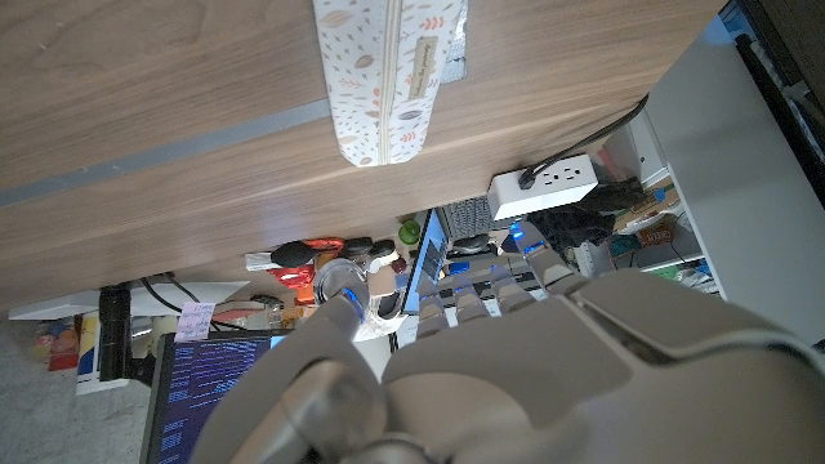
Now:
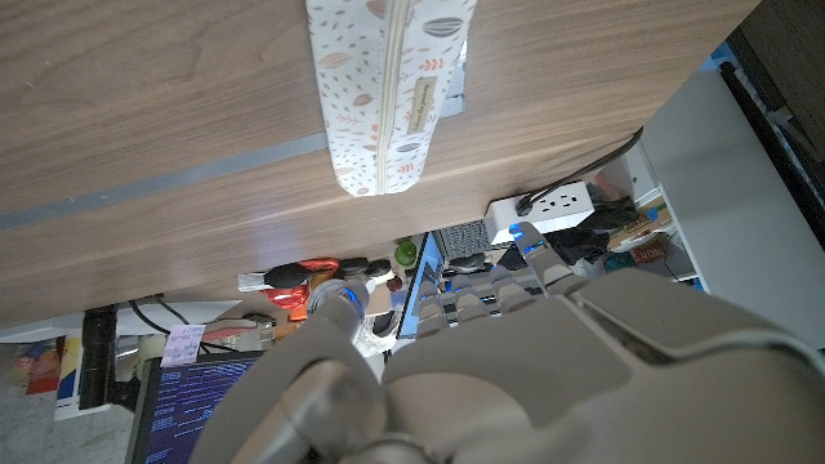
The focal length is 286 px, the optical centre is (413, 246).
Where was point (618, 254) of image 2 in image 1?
[624, 236]
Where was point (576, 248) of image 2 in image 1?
[581, 229]
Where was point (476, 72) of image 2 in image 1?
[477, 33]
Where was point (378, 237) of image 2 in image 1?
[381, 214]
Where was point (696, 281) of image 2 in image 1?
[703, 262]
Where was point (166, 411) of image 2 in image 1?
[182, 384]
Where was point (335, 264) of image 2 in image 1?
[340, 244]
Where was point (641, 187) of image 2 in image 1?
[648, 167]
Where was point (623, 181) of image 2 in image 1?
[630, 160]
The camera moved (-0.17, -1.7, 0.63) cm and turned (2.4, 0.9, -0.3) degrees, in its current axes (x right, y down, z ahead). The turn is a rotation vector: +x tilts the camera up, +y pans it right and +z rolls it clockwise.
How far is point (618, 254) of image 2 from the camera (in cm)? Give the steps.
Match in image 1: (624, 236)
Lens distortion: small
Without the rotation = (624, 236) rotated by (-2.4, -0.9, 0.3) degrees = (617, 249)
Parallax in y = 249 − 254 = -5 px, too small to triangulate
Estimated depth ≈ 179.7 cm
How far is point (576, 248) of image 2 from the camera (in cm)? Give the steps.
Match in image 1: (581, 229)
Lens distortion: small
Without the rotation = (581, 229) rotated by (-2.4, -0.9, 0.3) degrees = (575, 242)
Parallax in y = 242 − 248 = -6 px, too small to triangulate
Estimated depth ≈ 127.7 cm
